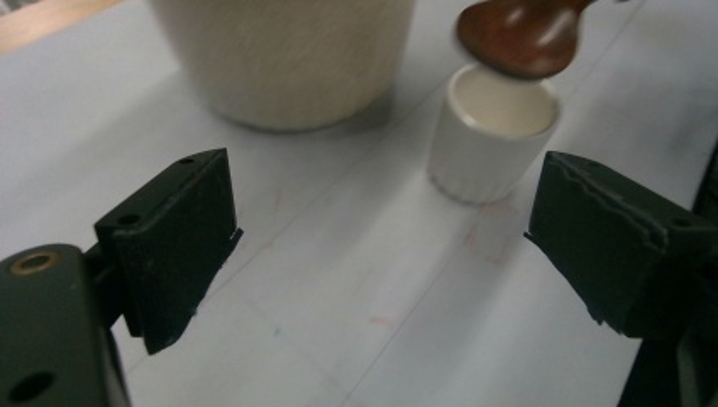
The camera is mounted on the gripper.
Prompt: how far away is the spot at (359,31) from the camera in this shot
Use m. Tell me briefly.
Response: The spot at (359,31) appears at a camera distance of 0.204m.

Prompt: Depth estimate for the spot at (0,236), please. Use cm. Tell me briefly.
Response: Seen from the camera, the spot at (0,236) lies at a depth of 22.3cm.

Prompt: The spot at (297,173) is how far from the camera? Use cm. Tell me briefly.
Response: The spot at (297,173) has a depth from the camera of 25.6cm.

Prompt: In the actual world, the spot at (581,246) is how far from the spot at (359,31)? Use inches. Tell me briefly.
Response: The real-world distance between the spot at (581,246) and the spot at (359,31) is approximately 6.7in.

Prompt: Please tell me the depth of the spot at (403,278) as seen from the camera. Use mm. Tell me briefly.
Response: The distance between the lens and the spot at (403,278) is 219mm.

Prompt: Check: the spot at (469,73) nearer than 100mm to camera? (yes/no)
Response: No.

